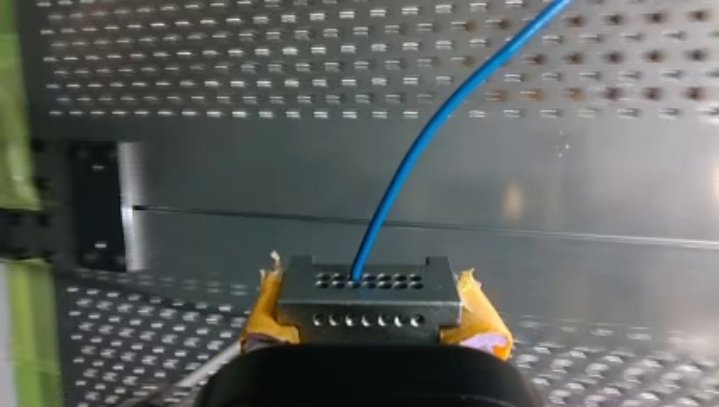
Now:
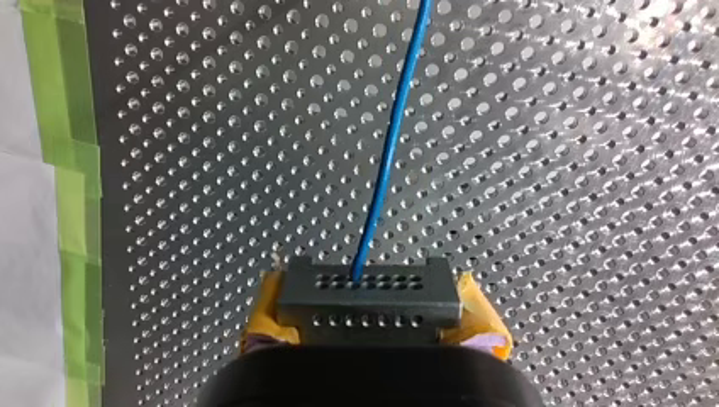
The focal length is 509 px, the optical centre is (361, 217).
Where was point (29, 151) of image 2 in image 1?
out of view
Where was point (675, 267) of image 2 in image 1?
out of view
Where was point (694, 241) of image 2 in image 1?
out of view
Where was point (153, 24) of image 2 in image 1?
[104, 376]
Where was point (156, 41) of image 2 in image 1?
[107, 389]
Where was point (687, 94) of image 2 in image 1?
out of view
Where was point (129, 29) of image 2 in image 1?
[87, 379]
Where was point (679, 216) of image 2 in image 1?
out of view
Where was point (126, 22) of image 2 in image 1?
[84, 374]
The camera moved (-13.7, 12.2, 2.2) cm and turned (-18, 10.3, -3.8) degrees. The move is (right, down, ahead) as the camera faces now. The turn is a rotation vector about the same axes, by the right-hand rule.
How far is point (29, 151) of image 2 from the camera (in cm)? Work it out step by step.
Same point in image 1: out of view, so can't triangulate
Estimated depth ≈ 42.6 cm
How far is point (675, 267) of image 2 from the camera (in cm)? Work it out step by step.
Same point in image 1: out of view, so can't triangulate
Estimated depth ≈ 38.7 cm
